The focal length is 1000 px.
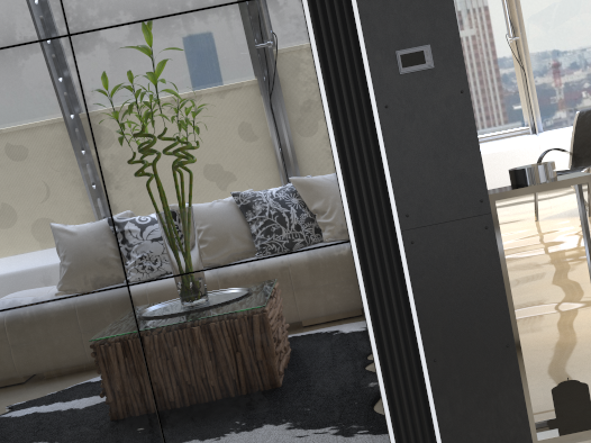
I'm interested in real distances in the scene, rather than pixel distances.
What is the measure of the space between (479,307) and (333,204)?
0.57 meters

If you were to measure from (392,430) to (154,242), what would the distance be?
3.15 ft

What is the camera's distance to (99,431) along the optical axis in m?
3.20

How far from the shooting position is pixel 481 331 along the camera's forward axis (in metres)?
3.12

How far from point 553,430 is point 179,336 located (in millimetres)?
1253

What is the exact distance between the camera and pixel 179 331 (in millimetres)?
3165

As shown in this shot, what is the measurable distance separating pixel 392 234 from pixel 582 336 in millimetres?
709

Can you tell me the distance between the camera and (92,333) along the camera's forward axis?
3176 mm

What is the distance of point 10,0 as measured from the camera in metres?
3.11

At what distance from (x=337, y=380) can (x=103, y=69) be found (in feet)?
3.93

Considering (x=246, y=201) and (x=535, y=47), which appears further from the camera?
(x=535, y=47)

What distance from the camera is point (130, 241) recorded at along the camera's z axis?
3.15 metres

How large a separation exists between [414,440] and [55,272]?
1.25 metres

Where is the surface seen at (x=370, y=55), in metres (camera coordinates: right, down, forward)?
(0.23, -0.51, 3.07)

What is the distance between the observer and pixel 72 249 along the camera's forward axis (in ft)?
10.4

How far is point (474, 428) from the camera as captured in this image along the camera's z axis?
10.3 ft

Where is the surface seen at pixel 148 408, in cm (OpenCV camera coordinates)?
(-46, 60, 319)

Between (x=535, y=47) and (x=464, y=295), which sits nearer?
(x=464, y=295)

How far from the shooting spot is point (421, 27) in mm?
3059

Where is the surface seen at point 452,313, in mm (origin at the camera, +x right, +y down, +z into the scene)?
(497, 290, 3123)

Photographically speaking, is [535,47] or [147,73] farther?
[535,47]
